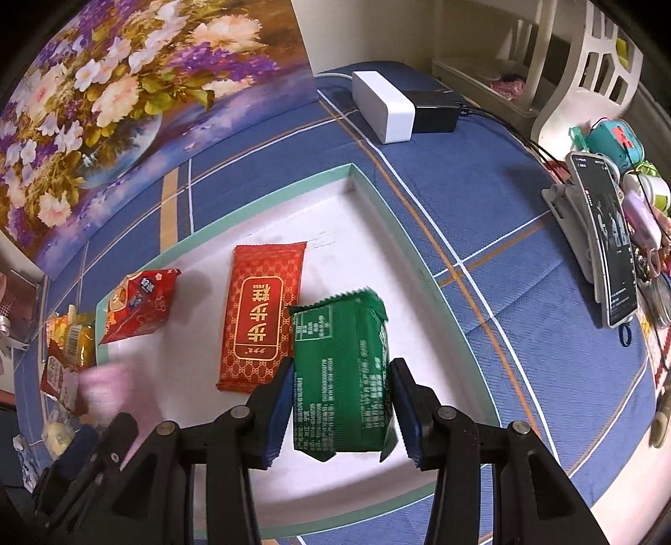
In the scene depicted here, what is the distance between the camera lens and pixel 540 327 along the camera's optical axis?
155mm

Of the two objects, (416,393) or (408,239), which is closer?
(416,393)

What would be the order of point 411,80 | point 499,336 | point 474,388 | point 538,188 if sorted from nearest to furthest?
point 474,388 → point 499,336 → point 538,188 → point 411,80

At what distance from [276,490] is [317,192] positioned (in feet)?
0.765

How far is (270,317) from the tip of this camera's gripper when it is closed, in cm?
6.7

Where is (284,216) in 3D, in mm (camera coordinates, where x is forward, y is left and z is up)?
(208, 46, 66)

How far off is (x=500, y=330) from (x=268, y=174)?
0.252 m

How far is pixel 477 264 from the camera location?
17.8cm

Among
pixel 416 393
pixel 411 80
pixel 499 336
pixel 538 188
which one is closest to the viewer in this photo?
pixel 416 393

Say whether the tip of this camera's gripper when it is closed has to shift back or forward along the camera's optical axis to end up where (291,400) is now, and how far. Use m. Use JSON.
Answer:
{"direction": "back", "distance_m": 0.027}

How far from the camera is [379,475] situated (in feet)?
0.455

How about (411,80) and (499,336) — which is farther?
(411,80)

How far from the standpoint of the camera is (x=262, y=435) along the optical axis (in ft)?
0.225

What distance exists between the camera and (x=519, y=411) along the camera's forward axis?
138mm

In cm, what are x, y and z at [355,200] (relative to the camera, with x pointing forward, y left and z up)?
(20.5, -1.3, 7.9)

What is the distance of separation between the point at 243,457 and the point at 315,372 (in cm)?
5.1

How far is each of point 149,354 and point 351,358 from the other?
199mm

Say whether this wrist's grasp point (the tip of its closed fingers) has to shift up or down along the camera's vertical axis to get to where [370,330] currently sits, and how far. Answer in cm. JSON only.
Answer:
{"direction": "up", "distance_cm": 2.2}

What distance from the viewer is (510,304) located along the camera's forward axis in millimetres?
165

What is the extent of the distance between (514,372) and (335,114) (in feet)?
1.074

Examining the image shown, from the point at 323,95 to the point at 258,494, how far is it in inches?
17.74

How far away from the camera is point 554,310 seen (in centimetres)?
15.7

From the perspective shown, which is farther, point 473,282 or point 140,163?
point 140,163

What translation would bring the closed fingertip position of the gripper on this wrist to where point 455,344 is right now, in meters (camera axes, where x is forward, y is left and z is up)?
(0.016, -0.070, 0.006)

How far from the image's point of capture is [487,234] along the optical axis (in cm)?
18.6

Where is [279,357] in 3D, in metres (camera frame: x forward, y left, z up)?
(0.159, 0.038, -0.040)

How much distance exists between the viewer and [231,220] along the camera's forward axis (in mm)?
190
